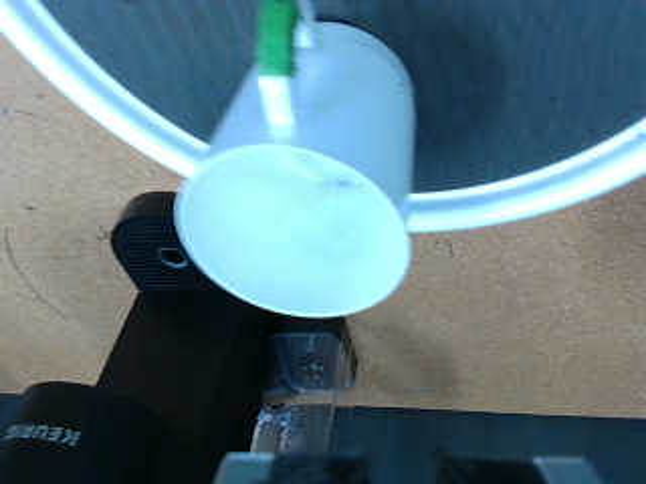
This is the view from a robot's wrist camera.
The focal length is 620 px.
Input: Please tell me the depth of the green tag at [277, 61] as seen from the camera.
a) 10 centimetres
b) 16 centimetres
Output: b
Input: The spot at pixel [19, 234] is how far from the camera?
a) 65 centimetres
b) 92 centimetres
c) 131 centimetres
Output: a
Input: Please verify whether the lens is less than 40 centimetres from the spot at pixel [160, 347].
a) Yes
b) No
Output: b
Input: Can you estimate how far the cup at [303, 192] is from the green tag at [277, 61]?
a) 28 centimetres
b) 16 centimetres
c) 10 centimetres
d) 6 centimetres
Output: c
Input: Of the spot at pixel [192, 186] and the cup at [303, 192], is the latter farther from the camera?
a) Yes
b) No
Output: a
